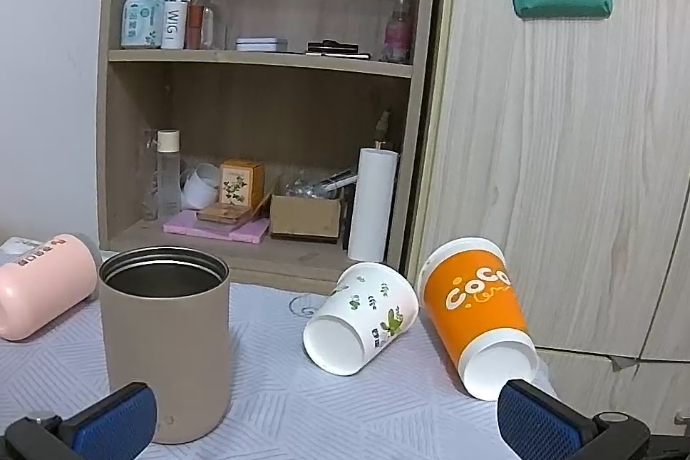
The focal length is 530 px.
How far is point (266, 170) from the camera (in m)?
1.056
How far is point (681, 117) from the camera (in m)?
0.599
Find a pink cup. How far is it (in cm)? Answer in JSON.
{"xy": [36, 297], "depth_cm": 38.2}
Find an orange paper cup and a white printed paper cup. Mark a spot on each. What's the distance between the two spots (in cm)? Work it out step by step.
Orange paper cup: pixel (478, 314), depth ≈ 39.8 cm
White printed paper cup: pixel (361, 318), depth ≈ 39.4 cm
Gap across the image ≈ 9.2 cm
Depth gap = 39.8 − 39.4 = 0.4 cm
Total distance = √(gap across the image² + depth gap²) = √(9.2² + 0.4²) = 9.2 cm
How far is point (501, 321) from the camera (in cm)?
38.7
